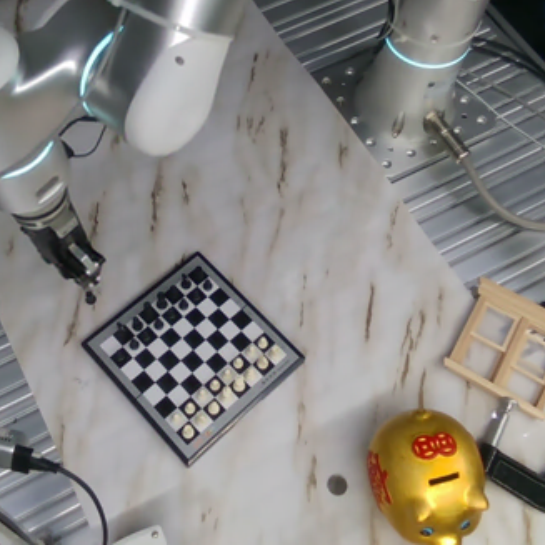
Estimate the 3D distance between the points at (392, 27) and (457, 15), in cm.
10.3
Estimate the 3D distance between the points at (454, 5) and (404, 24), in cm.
8.1
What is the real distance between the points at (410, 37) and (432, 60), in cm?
4.9
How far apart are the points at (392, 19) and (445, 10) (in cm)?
9.5
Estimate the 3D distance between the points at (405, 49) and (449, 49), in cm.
5.8
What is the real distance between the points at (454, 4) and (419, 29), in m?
0.064
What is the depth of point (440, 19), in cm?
99.8
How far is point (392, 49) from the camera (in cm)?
109.1
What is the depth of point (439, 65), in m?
1.076
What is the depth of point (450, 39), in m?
1.030
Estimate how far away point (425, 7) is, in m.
0.994
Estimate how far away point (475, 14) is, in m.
1.004
